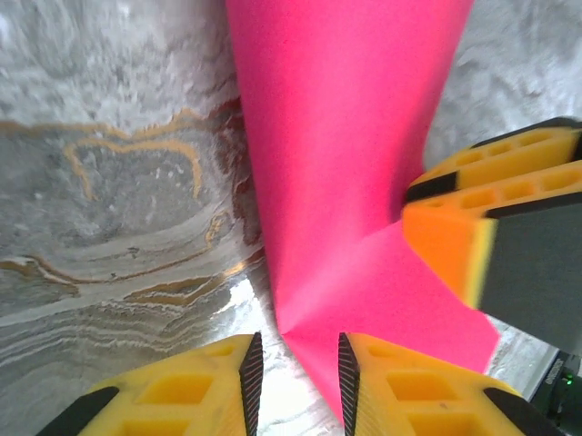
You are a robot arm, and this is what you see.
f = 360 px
**Can you tell if pixel x=381, y=109 is closer to the camera than pixel x=559, y=19?**
yes

**From the camera, how far is pixel x=207, y=357?**
2.9 inches

**Kindly provide the distance between pixel x=381, y=109 and pixel x=297, y=117.**
1.6 inches

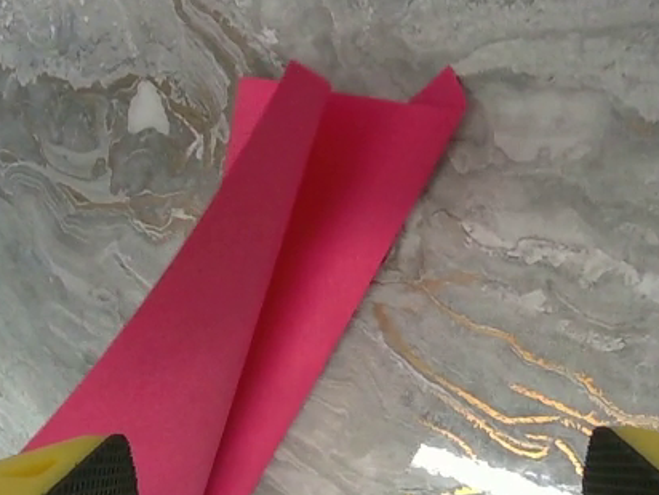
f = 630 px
**Can you tell if pixel x=21, y=141 is closer to the camera than pixel x=413, y=44?**
no

**From the camera, how far is pixel x=637, y=295?**
4.9 inches

**Kindly provide the distance between pixel x=413, y=44 and pixel x=637, y=295.**
3.0 inches

